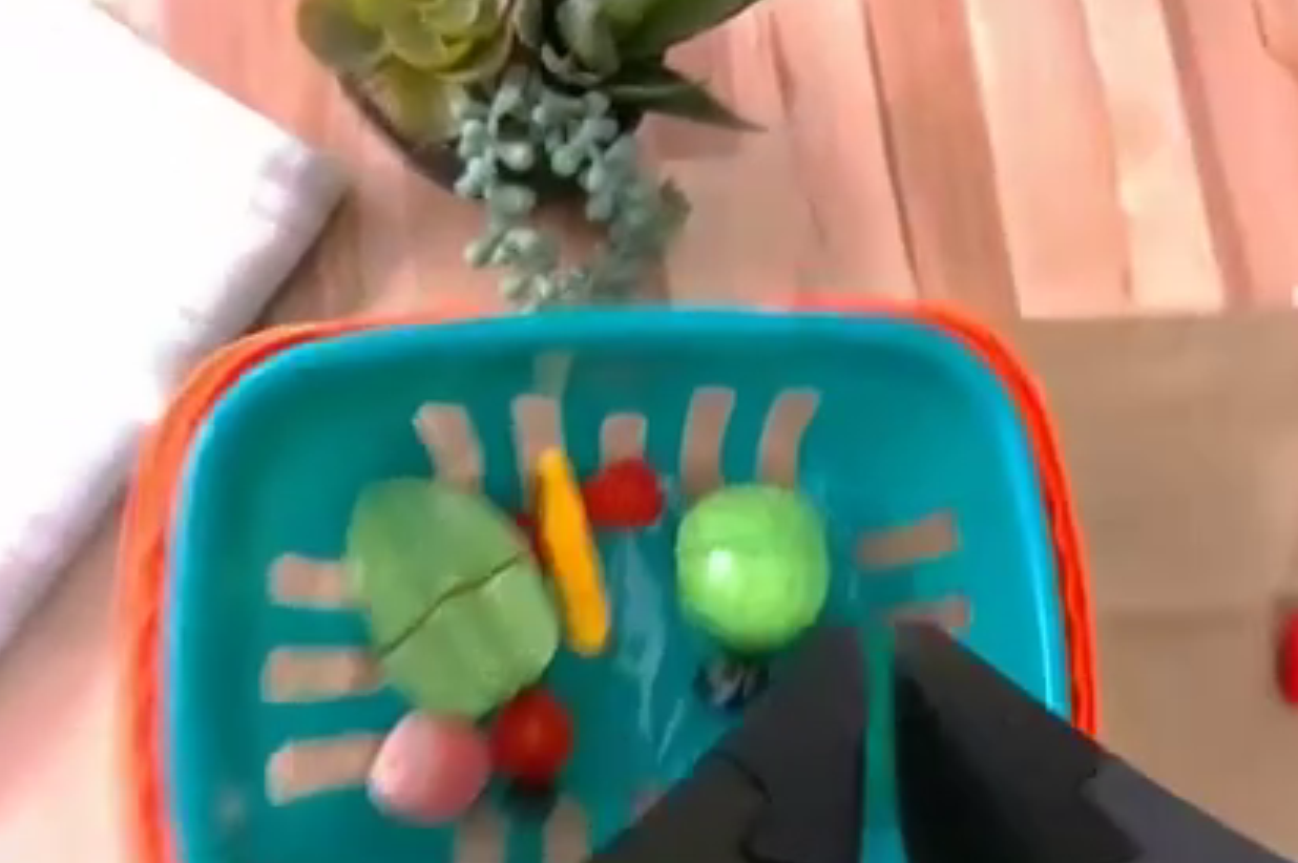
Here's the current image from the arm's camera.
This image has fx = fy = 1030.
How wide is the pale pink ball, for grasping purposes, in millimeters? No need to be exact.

32 millimeters

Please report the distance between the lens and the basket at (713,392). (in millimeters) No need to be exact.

301 millimeters

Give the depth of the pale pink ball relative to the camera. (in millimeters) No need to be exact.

297 millimeters

